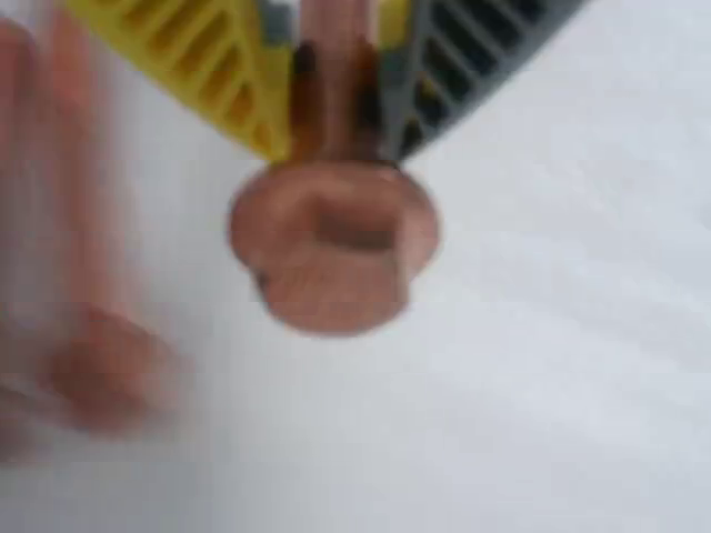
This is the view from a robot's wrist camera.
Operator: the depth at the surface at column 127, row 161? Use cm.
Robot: about 16.2 centimetres
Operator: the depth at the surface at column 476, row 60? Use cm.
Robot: about 7.3 centimetres
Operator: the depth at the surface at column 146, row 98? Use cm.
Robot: about 15.6 centimetres
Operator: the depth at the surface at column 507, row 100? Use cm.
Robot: about 15.3 centimetres
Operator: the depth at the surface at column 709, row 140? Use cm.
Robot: about 15.3 centimetres
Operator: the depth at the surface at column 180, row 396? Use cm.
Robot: about 18.5 centimetres
